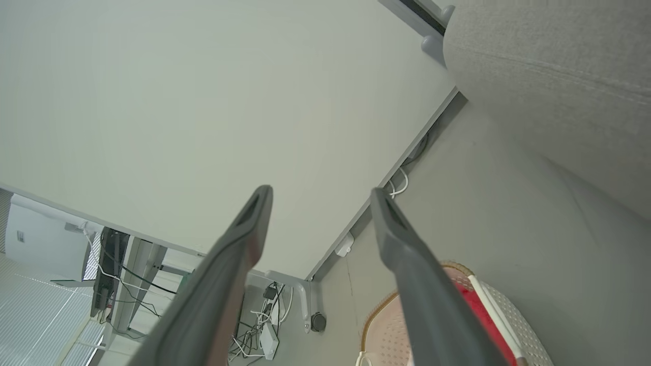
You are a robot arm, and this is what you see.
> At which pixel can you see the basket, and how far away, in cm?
x=386, y=326, 53 cm
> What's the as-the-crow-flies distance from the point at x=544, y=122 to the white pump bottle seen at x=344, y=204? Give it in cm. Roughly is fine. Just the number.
no white pump bottle visible
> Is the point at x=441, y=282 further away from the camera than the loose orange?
not in frame
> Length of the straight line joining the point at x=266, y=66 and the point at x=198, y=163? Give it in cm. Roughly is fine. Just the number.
35
